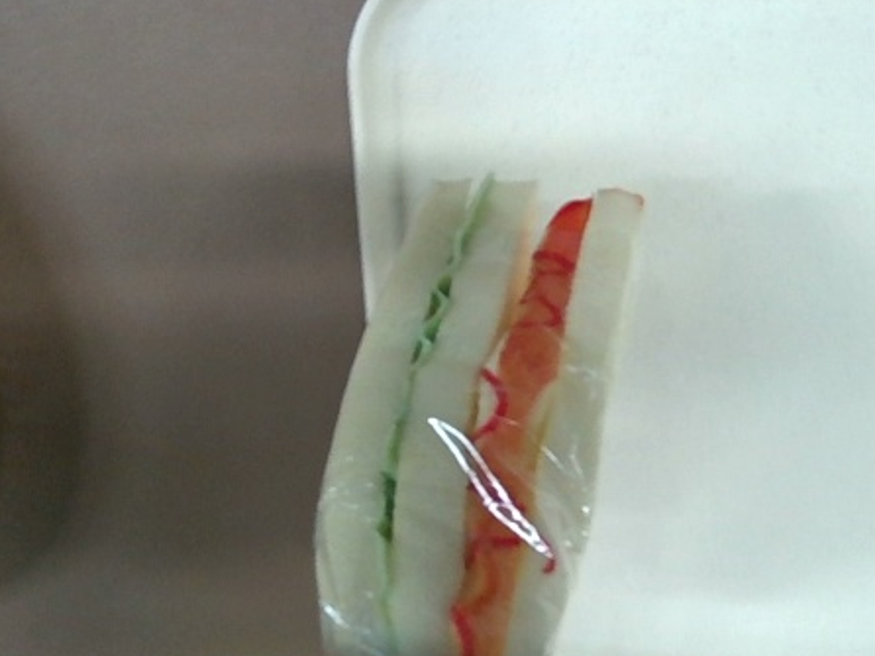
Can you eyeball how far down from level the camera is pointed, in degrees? ~66 deg.
